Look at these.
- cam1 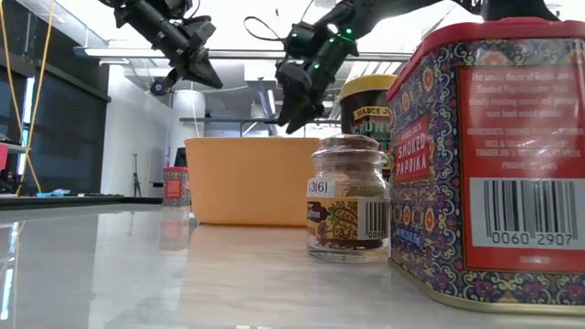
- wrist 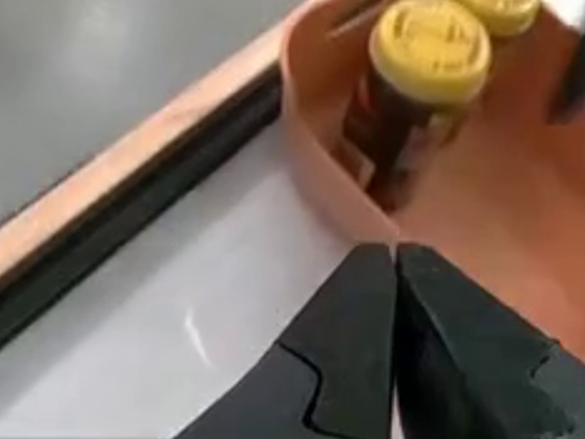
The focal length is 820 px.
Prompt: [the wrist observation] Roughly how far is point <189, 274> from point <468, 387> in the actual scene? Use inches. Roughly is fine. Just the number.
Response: 13

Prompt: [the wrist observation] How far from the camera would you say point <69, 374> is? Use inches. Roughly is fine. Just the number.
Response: 14

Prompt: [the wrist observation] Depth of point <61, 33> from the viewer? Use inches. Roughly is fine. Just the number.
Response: 59

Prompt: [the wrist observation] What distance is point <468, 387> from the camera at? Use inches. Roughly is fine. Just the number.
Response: 3

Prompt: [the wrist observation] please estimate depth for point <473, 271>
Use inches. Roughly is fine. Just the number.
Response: 16

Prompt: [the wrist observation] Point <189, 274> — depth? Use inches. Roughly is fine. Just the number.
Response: 15

